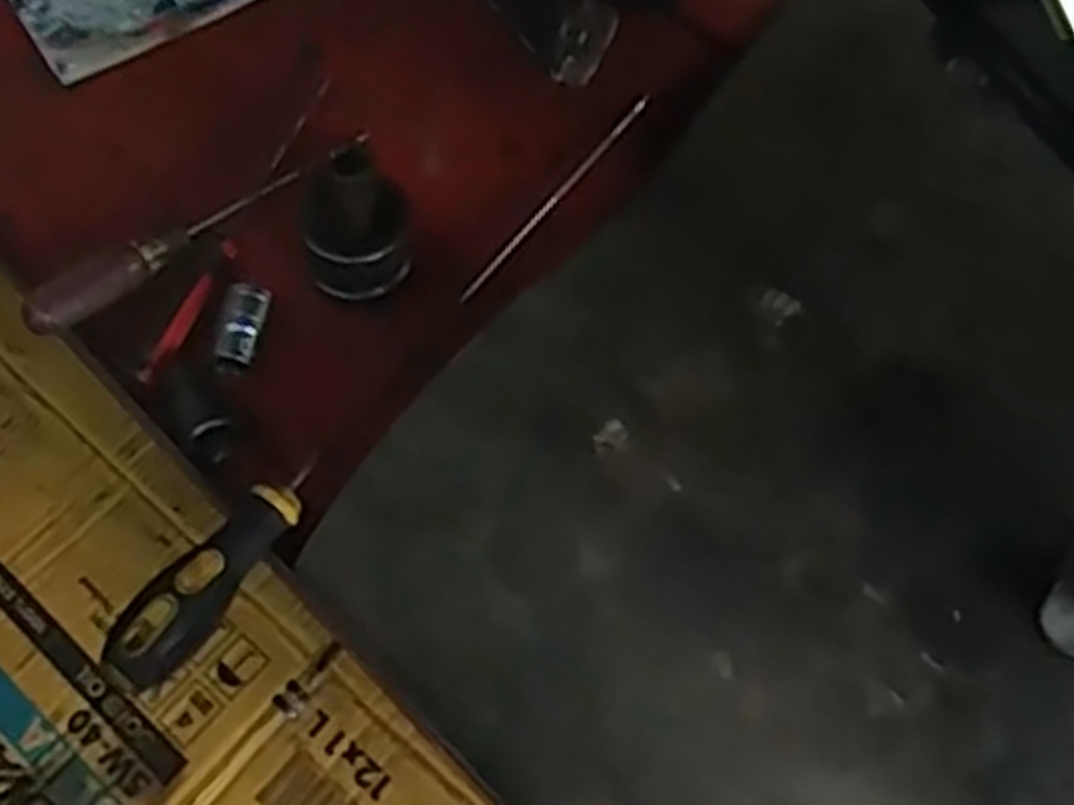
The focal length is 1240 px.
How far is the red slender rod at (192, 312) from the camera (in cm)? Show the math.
Opposite edges: (233, 243), (144, 383)
Physical size across the line of sight ≈ 7.9 cm
Size in pixels = √((233 − 144)² + (383 − 243)²) = 166 px
Depth = focal length × physical size / size in pixels = 1240 × 7.9 / 166 = 59.0 cm
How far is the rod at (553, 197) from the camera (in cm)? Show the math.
Opposite edges: (649, 96), (460, 301)
Physical size across the line of sight ≈ 13.8 cm
Size in pixels = √((649 − 460)² + (301 − 96)²) = 279 px
Depth = focal length × physical size / size in pixels = 1240 × 13.8 / 279 = 61.3 cm
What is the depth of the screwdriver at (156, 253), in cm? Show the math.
Opposite edges: (25, 323), (365, 133)
Physical size across the line of sight ≈ 18.8 cm
Size in pixels = √((365 − 25)² + (323 − 133)²) = 389 px
Depth = focal length × physical size / size in pixels = 1240 × 18.8 / 389 = 59.9 cm
